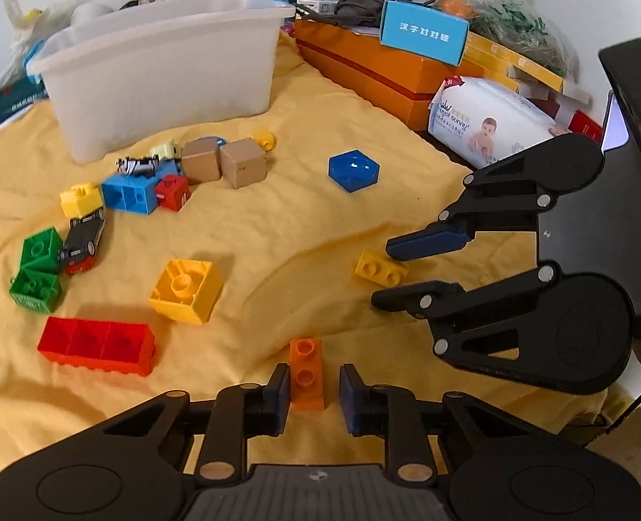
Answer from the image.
Prompt: how far is point (x=115, y=373) from point (x=410, y=270) in real life
[A] 9.7 cm
[B] 19.2 cm
Response: [B]

Prompt: What's the spatial distance between point (x=392, y=260) and point (x=312, y=40)?
[A] 421.6 cm
[B] 44.8 cm
[C] 94.6 cm
[D] 199.7 cm
Response: [B]

Prompt: Tell me the distance between point (x=585, y=239) and point (x=247, y=374).
[A] 7.7 cm
[B] 11.4 cm
[C] 16.9 cm
[D] 5.2 cm
Response: [C]

Prompt: From the camera's viewpoint, is point (x=312, y=40) closer in than point (x=115, y=373)?
[A] No
[B] Yes
Response: [A]

Prompt: checking depth order, point (x=247, y=374) or point (x=275, y=205) nearer the camera?
[A] point (x=275, y=205)
[B] point (x=247, y=374)
Response: [B]

Prompt: For this image, is the camera closer to point (x=392, y=260) or not, when compared with point (x=585, y=239)?
[A] No
[B] Yes
Response: [A]

Prompt: What's the range from the camera to point (x=410, y=270)?
[A] 15.5 cm
[B] 21.8 cm
Response: [B]

